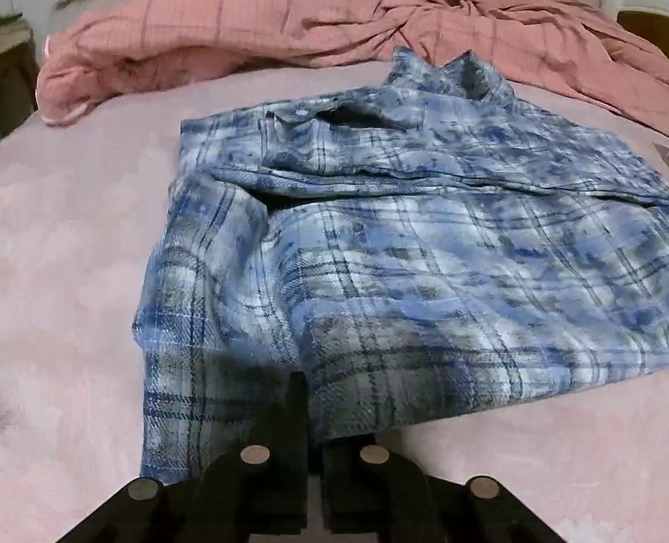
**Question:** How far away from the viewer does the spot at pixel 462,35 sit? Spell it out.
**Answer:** fifty-three centimetres

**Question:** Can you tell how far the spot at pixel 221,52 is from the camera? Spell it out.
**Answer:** forty-seven centimetres

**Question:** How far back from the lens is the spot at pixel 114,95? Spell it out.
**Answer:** forty-nine centimetres

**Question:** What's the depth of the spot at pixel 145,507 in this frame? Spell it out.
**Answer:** five centimetres

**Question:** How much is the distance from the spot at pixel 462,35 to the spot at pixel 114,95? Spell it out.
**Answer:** sixty-four centimetres

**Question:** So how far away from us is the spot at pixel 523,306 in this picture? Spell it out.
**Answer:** fourteen centimetres

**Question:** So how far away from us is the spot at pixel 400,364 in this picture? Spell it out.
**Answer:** twelve centimetres

